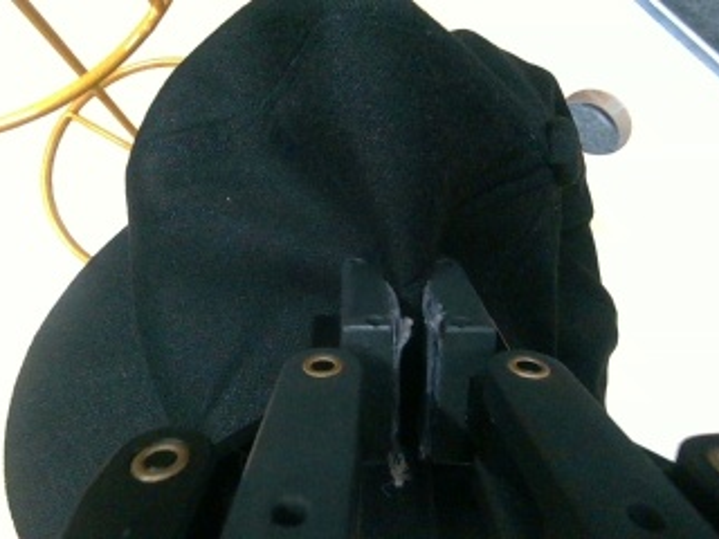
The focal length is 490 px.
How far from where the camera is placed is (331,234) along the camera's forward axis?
0.117m

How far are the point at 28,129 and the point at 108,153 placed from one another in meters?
0.063

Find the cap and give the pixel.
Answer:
(344, 169)

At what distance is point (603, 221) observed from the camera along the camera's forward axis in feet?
1.074

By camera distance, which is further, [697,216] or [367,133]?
[697,216]

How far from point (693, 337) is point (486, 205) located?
25.8cm

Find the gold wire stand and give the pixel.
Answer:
(86, 86)

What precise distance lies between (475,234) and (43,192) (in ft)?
1.020

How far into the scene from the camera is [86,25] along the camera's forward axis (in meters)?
0.357

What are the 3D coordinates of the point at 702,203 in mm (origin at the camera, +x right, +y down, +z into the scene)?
(230, -45, 331)

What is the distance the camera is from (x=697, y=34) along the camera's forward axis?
1060mm

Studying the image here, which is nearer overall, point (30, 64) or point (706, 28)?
point (30, 64)

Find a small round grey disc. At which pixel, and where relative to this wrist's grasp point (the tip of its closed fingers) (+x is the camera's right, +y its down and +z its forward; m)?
[598, 122], offset (0.160, -0.109, 0.228)

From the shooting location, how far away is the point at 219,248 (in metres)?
0.123

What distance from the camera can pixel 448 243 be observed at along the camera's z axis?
0.422ft

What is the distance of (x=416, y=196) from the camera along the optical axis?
108 millimetres

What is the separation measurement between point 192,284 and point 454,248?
69 mm

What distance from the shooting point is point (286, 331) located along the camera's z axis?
0.116 m

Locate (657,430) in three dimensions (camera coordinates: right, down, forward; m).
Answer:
(0.180, 0.097, 0.298)

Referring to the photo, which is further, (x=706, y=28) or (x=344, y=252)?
(x=706, y=28)
